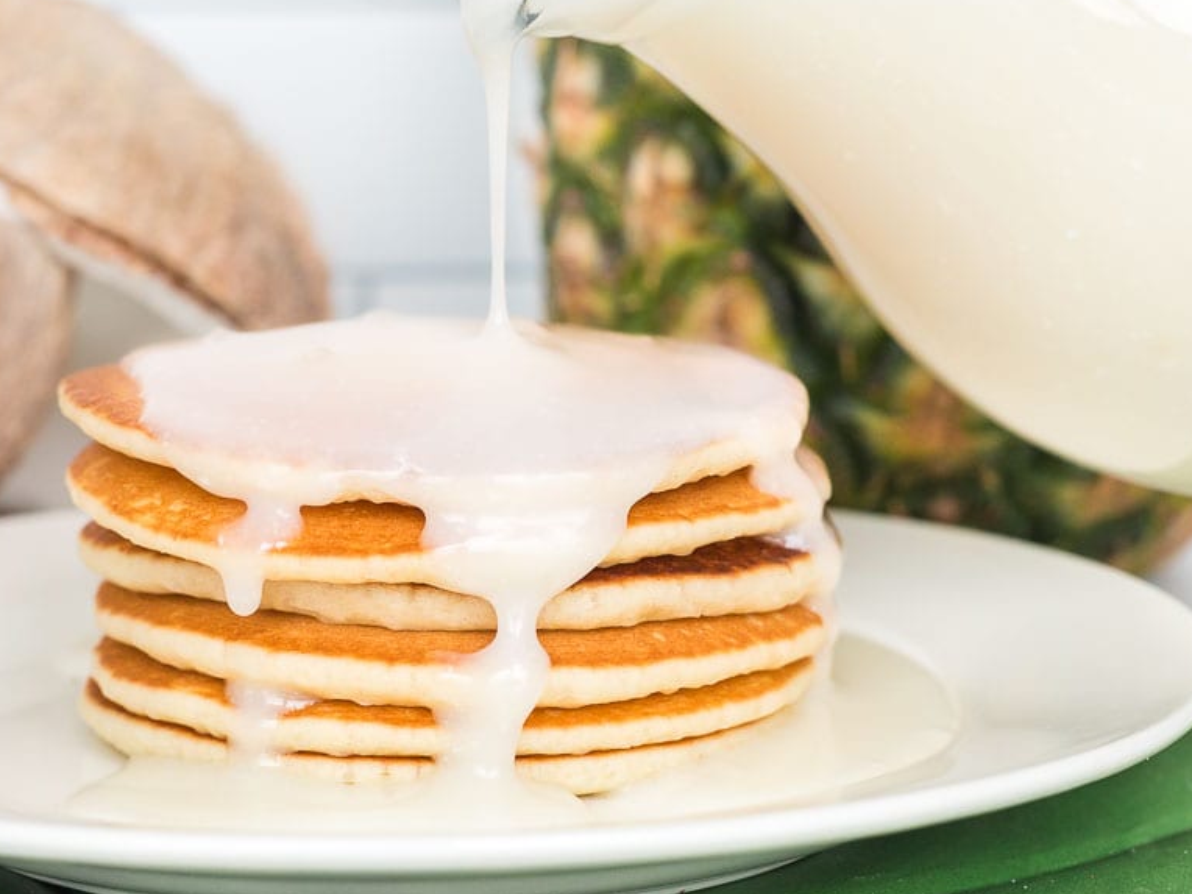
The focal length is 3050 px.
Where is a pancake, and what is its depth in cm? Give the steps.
Pixel: (445, 607)
Edge pixels: (86, 562), (827, 584)
Size in the image = √((827 - 86)² + (584 - 562)²) = 741 px
Physical size ≈ 11.1 cm
Depth = focal length · physical size / size in the image = 3050 · 11.1 / 741 = 45.7 cm
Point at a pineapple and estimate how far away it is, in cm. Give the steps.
Pixel: (794, 309)
Edge pixels: (548, 124), (1144, 568)
Size in the image = √((1144 - 548)² + (568 - 124)²) = 743 px
Physical size ≈ 14.6 cm
Depth = focal length · physical size / size in the image = 3050 · 14.6 / 743 = 59.9 cm
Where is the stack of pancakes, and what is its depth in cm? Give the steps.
Pixel: (406, 635)
Edge pixels: (97, 601), (816, 652)
Size in the image = √((816 - 97)² + (652 - 601)²) = 721 px
Physical size ≈ 10.7 cm
Depth = focal length · physical size / size in the image = 3050 · 10.7 / 721 = 45.3 cm
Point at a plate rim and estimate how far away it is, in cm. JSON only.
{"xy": [425, 846], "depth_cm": 39.3}
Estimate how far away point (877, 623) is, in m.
0.52
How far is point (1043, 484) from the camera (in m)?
0.59
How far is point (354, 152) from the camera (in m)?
0.77
